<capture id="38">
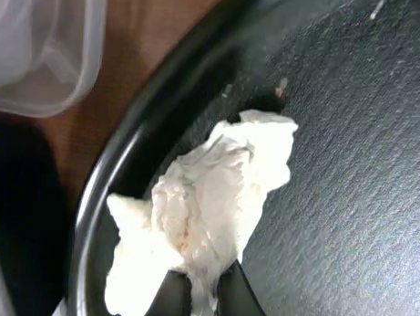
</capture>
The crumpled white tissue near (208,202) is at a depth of 0.088 m.
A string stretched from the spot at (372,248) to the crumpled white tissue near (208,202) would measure 0.063 m.
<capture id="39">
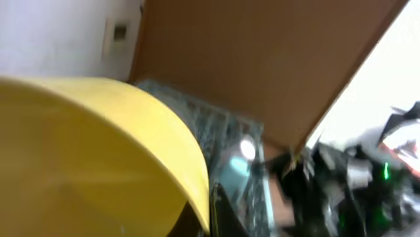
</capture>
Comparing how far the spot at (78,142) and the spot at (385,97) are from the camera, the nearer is the spot at (78,142).
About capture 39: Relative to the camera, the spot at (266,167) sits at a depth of 0.381 m.
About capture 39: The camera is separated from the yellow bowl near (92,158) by 0.136 m.
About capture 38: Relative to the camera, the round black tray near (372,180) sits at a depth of 0.094 m.
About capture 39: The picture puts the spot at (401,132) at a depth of 2.100 m.
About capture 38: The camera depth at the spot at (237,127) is 0.091 m.
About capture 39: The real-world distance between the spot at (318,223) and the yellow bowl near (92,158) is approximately 0.290 m.
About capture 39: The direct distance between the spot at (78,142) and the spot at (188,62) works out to 0.797 m.
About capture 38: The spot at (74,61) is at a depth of 0.102 m.
